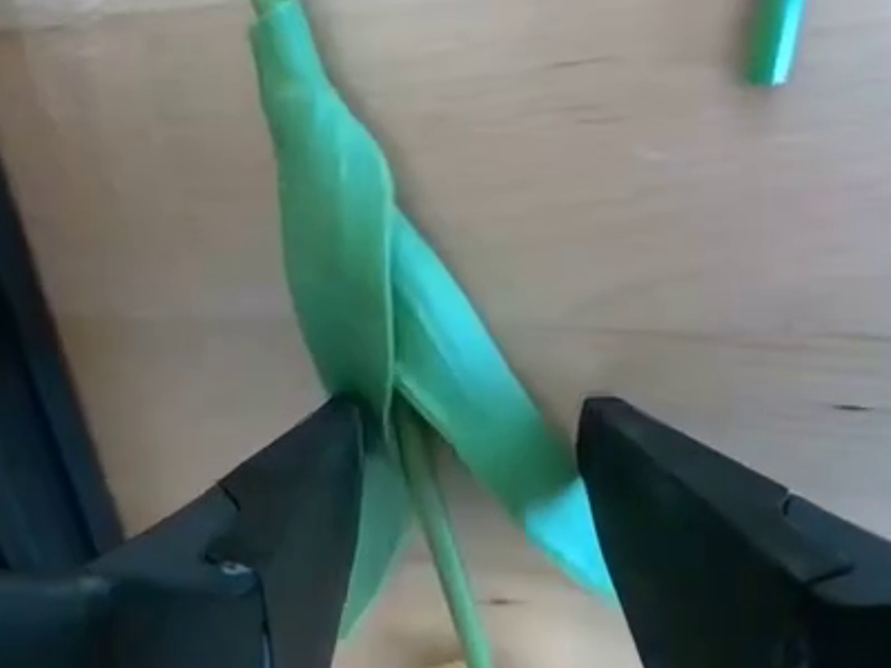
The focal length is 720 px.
Input: Exercise: find the lateral displacement from the fingertips to the green stem at (x=431, y=504).
Output: left 0.003 m
Input: According to the camera on the gripper, do we move up or down to point at the green stem at (x=431, y=504)?
Output: down
